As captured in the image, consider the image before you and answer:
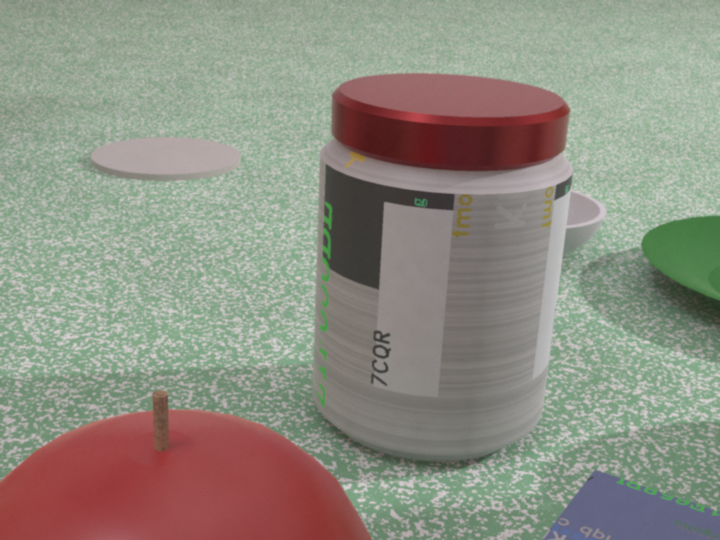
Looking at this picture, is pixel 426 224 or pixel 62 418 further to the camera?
pixel 62 418

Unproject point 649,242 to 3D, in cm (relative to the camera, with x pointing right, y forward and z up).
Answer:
(13.5, 45.6, 1.3)

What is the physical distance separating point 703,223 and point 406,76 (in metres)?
0.239

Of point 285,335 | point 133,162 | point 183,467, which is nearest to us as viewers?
point 183,467

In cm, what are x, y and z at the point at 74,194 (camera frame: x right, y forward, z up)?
(-15.8, 54.1, 4.2)

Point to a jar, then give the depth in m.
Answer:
[439,261], 0.271 m

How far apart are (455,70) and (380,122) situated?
2.442ft

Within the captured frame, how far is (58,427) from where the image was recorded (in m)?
0.310

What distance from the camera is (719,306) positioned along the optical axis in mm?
426

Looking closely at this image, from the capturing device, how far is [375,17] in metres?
1.389

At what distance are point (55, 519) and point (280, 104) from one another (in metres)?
0.665

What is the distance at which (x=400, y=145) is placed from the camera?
266 mm

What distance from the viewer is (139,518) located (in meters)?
0.150

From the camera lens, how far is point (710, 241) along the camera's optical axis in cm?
48.0

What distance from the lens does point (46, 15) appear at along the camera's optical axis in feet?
4.070

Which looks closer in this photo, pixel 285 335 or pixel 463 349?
pixel 463 349

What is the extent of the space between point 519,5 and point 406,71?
2.464ft

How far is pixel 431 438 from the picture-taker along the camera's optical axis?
11.47 inches
